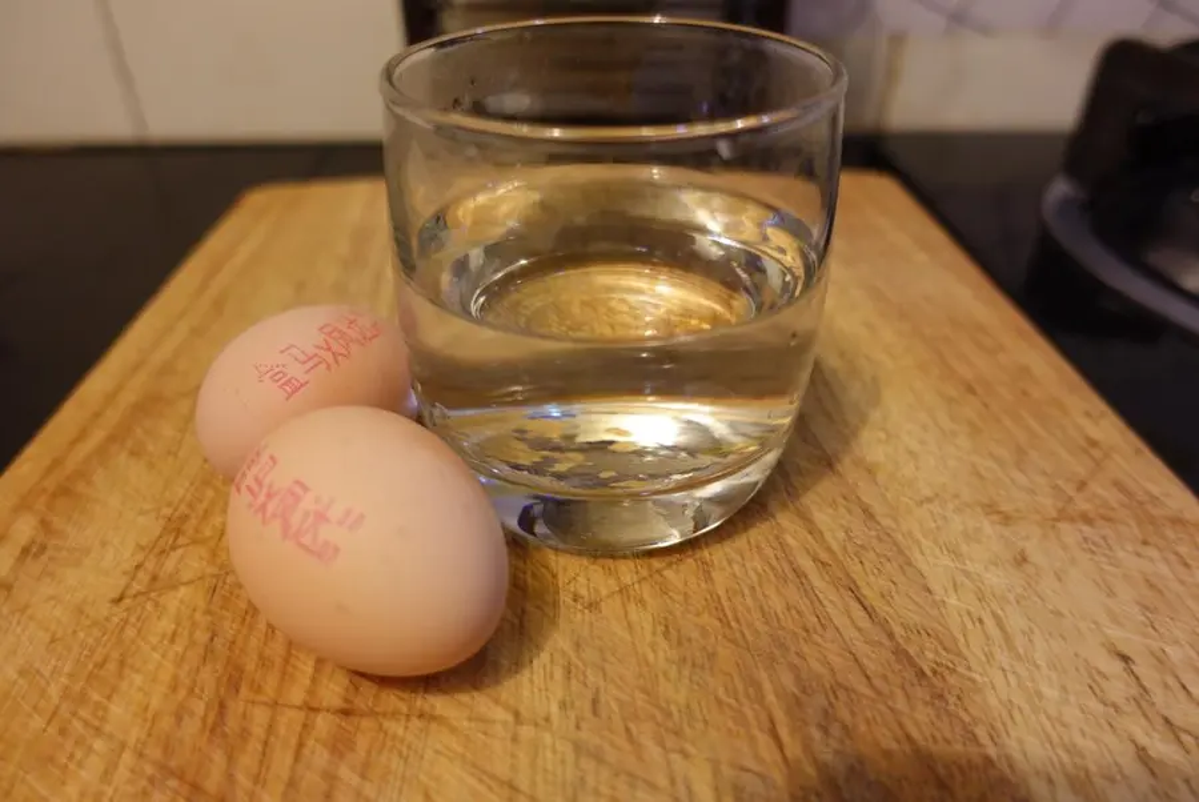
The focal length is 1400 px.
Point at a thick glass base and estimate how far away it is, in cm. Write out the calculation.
Position in the image: (626, 513)
Opposite edges: (504, 526), (752, 497)
Span in pixels = √((752 − 504)² + (526 − 497)²) = 250 px
Physical span ≈ 5.0 cm
Depth = focal length × physical span ÷ span in pixels = 1400 × 5.0 ÷ 250 = 28.0 cm
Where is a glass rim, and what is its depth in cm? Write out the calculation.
Position in the image: (616, 131)
Opposite edges: (380, 91), (843, 87)
Span in pixels = √((843 − 380)² + (91 − 87)²) = 463 px
Physical span ≈ 7.9 cm
Depth = focal length × physical span ÷ span in pixels = 1400 × 7.9 ÷ 463 = 23.9 cm
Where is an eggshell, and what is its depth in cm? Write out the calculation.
Position in the image: (368, 542)
Opposite edges: (253, 452), (488, 636)
Span in pixels = √((488 − 253)² + (636 − 452)²) = 298 px
Physical span ≈ 5.0 cm
Depth = focal length × physical span ÷ span in pixels = 1400 × 5.0 ÷ 298 = 23.5 cm
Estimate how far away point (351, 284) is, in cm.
38.8
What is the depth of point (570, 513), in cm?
27.5
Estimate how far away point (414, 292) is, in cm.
26.8
